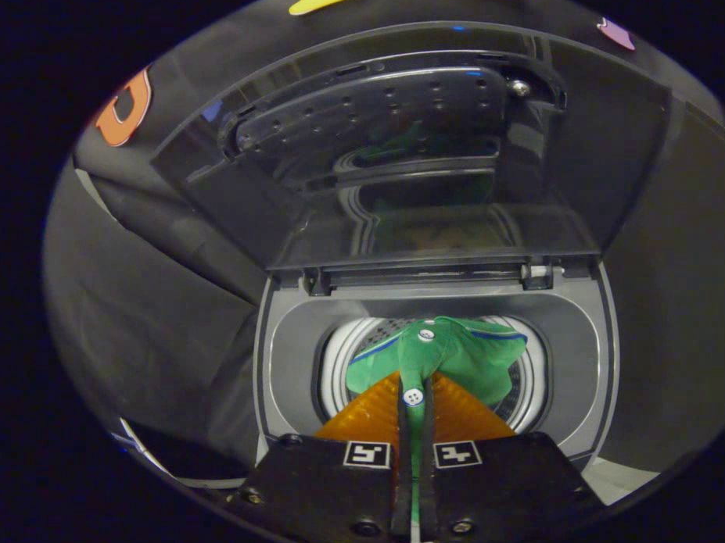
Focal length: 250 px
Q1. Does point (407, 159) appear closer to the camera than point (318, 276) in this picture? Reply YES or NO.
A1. YES

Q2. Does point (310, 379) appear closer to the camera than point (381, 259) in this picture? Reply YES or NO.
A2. NO

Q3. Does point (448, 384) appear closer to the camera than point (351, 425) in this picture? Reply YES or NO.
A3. NO

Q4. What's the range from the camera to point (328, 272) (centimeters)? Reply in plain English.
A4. The depth of point (328, 272) is 24.4 centimetres.

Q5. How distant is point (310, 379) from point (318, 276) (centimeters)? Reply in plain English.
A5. The distance of point (318, 276) from point (310, 379) is about 13.5 centimetres.

